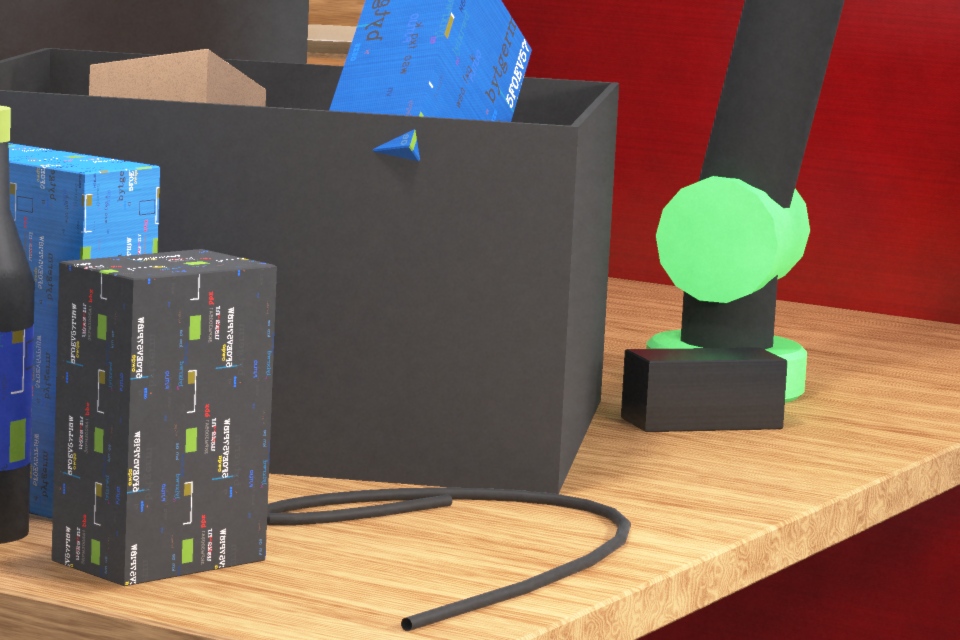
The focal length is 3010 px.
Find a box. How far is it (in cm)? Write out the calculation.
Pixel: (162, 414)
Opposite edges: (159, 579), (168, 252)
Span in pixels = √((168 − 159)² + (579 − 252)²) = 327 px
True span ≈ 17.1 cm
Distance from the camera = focal length × true span ÷ span in pixels = 3010 × 17.1 ÷ 327 = 157.4 cm
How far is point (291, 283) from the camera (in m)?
1.784
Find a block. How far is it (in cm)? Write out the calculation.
Pixel: (703, 389)
Opposite edges: (622, 390), (785, 388)
Span in pixels = √((785 − 622)² + (390 − 388)²) = 163 px
True span ≈ 10.9 cm
Distance from the camera = focal length × true span ÷ span in pixels = 3010 × 10.9 ÷ 163 = 201.3 cm
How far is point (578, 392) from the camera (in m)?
1.883
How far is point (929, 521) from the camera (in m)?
2.503
